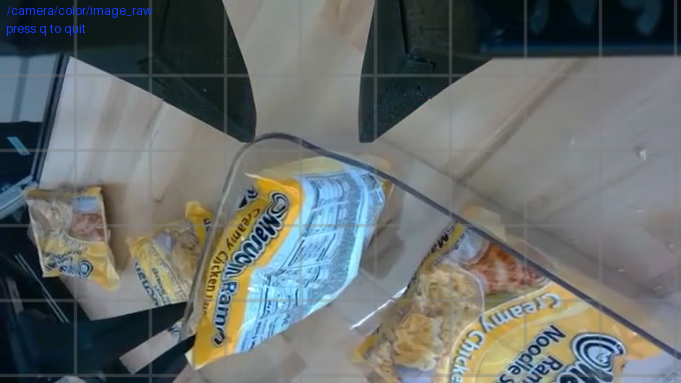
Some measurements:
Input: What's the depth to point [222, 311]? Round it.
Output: 18 centimetres
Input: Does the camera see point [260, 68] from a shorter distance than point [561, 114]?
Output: no
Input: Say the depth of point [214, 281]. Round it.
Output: 18 centimetres
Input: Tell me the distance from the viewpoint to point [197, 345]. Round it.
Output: 19 centimetres
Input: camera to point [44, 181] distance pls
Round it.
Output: 45 centimetres
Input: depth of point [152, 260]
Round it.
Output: 33 centimetres
